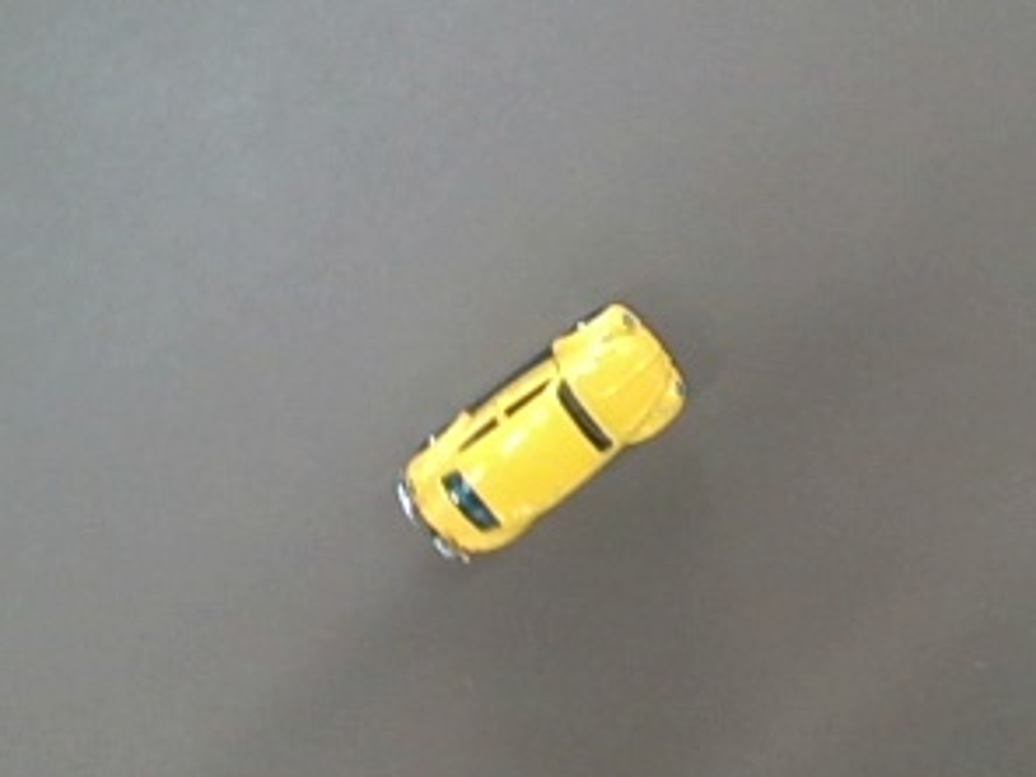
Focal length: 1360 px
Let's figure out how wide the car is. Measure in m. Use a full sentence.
The car is roughly 0.045 meters across.
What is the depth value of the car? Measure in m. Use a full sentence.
The depth of the car is 0.477 meters.
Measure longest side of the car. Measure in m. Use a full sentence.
Measured along its longest side, the car is about 0.109 meters.
